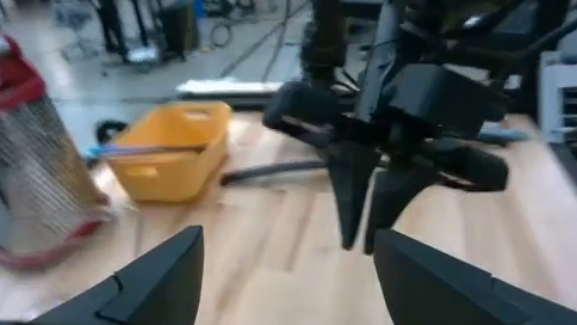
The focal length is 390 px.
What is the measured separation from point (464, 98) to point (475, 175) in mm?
92

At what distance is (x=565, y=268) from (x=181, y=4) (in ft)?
14.208

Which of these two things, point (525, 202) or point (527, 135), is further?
point (527, 135)

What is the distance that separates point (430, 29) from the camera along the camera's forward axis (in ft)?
0.896

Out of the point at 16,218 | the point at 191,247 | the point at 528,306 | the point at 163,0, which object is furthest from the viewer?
the point at 163,0

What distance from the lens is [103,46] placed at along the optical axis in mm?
4432

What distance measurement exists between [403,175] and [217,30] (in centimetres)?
478.5

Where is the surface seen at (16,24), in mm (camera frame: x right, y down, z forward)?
(-3339, -1694, 4473)

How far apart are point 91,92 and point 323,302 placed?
3.526 m

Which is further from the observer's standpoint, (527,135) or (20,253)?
(527,135)

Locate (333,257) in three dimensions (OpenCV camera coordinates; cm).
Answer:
(5.0, 10.8, 44.2)

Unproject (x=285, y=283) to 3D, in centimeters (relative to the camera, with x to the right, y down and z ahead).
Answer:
(-0.4, 13.0, 41.0)

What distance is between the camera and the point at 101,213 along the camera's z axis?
1.702ft

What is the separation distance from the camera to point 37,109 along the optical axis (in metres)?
0.423

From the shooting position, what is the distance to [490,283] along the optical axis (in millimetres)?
74

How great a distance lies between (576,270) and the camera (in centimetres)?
41.2

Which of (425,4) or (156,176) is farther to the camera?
(156,176)

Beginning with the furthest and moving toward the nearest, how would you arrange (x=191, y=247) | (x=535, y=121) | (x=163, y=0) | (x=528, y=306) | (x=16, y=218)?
(x=163, y=0) → (x=535, y=121) → (x=16, y=218) → (x=191, y=247) → (x=528, y=306)

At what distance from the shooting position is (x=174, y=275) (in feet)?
0.252

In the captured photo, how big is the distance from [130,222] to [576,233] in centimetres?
54.0

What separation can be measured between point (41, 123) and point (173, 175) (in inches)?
6.81

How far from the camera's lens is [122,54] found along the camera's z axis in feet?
13.573

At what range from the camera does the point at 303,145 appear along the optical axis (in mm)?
675
